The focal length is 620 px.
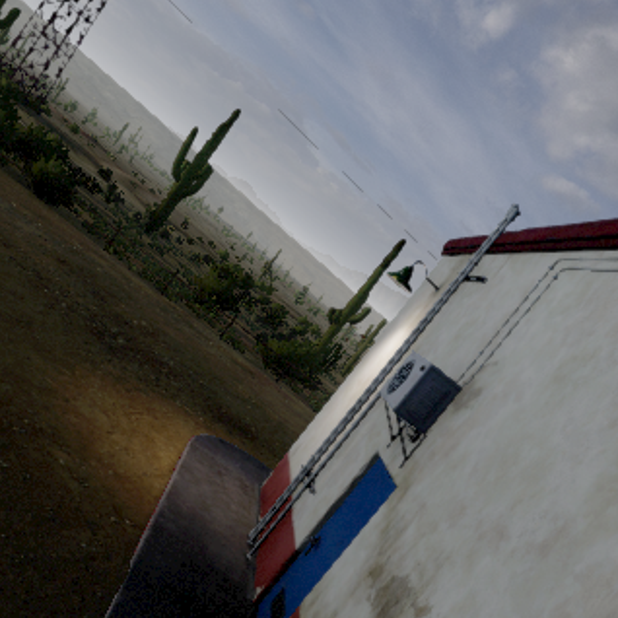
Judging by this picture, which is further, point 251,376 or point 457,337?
point 251,376

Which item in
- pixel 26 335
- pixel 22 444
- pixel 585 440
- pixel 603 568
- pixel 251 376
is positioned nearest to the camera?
pixel 603 568

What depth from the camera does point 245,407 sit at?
14.5 m

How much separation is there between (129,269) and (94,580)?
18.3 meters

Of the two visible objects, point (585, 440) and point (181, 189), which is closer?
point (585, 440)

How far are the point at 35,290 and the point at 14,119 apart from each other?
22.5m

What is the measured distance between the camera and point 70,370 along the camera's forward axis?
9.25m

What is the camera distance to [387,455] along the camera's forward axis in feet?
19.8

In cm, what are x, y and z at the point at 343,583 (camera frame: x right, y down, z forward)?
(29, 230, 486)

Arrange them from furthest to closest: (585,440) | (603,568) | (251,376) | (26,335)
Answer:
(251,376) → (26,335) → (585,440) → (603,568)

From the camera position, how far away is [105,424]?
8316 millimetres

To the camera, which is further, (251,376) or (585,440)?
(251,376)

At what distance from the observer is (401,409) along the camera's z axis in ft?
17.8

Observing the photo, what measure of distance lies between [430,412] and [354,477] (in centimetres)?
145

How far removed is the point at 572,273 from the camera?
5287 millimetres

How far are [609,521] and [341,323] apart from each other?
3951cm

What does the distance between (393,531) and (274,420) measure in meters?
10.7

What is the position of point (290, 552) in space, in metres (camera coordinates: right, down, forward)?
(-0.20, 2.71, 6.51)

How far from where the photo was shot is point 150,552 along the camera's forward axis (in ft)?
19.9

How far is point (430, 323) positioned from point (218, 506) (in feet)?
12.3

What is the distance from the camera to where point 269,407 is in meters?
16.3

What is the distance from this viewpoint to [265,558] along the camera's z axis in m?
7.14

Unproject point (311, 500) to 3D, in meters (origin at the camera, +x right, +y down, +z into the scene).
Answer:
(0.04, 2.32, 7.15)
